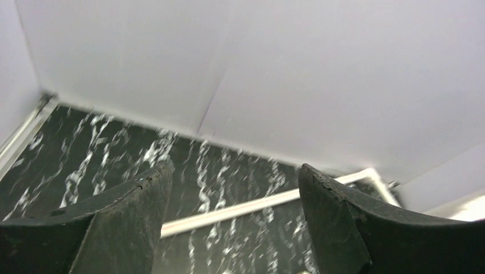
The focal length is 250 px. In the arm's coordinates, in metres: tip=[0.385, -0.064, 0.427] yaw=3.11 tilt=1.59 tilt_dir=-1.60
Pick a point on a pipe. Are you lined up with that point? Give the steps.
Pipe: pixel (181, 225)
Spot straight below the gripper: below the image
Error right in the image ≈ 0.037 m
Error up in the image ≈ 0.115 m
Image right, in the arm's axes = (cos(yaw), sin(yaw)) = (cos(3.11), sin(3.11)) = (-1.000, 0.032)
Image up, in the arm's axes = (-sin(yaw), cos(yaw)) = (-0.032, -1.000)
Move = error right × image right + error up × image up = 0.037 × (-1.000, 0.032) + 0.115 × (-0.032, -1.000) = (-0.041, -0.114) m
New position = tip + move = (0.385, -0.064) + (-0.041, -0.114) = (0.344, -0.178) m
Length of the move = √((-0.041)² + (-0.114)²) = 0.121 m
Lined up (within 0.02 m)? 0.121 ≥ 0.02, so no
